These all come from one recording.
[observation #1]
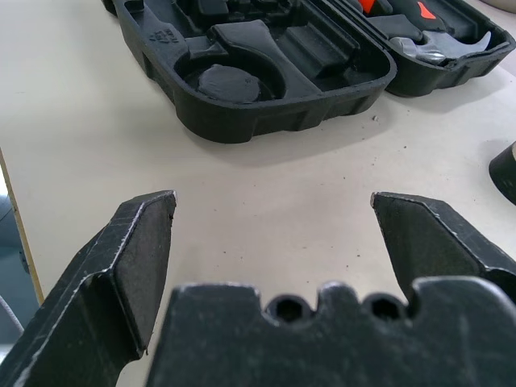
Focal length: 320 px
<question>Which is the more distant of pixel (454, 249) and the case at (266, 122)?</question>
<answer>The case at (266, 122).</answer>
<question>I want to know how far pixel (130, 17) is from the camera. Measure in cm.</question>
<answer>16.6 cm.</answer>
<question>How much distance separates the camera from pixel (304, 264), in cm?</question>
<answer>13.2 cm.</answer>
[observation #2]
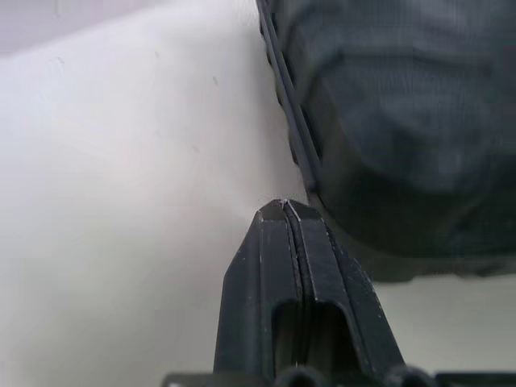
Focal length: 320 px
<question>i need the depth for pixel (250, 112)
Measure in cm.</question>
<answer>17.8 cm.</answer>
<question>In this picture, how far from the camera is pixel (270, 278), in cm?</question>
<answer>6.2 cm.</answer>
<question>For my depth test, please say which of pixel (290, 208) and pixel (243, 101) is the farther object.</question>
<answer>Pixel (243, 101).</answer>
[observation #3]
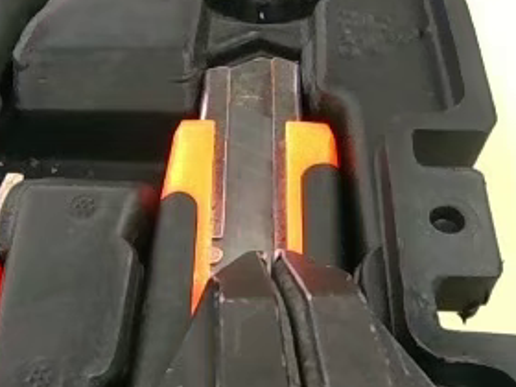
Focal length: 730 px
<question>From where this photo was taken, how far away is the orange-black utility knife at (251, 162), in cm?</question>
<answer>12.2 cm.</answer>
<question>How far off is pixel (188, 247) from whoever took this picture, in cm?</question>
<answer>11.1 cm.</answer>
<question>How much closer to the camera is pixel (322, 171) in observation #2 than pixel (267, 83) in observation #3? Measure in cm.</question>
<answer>3.4 cm.</answer>
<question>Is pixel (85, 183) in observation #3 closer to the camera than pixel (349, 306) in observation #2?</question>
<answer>No.</answer>
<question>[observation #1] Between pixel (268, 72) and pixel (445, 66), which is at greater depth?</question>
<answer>Pixel (445, 66).</answer>
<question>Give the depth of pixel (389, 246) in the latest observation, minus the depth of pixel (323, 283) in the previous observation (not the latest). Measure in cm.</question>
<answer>4.2 cm.</answer>
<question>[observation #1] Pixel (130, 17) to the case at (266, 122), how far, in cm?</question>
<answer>9.3 cm.</answer>
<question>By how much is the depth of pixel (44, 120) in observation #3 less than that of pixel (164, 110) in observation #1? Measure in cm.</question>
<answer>3.4 cm.</answer>
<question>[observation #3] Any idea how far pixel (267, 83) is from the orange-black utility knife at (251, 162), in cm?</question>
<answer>2.1 cm.</answer>
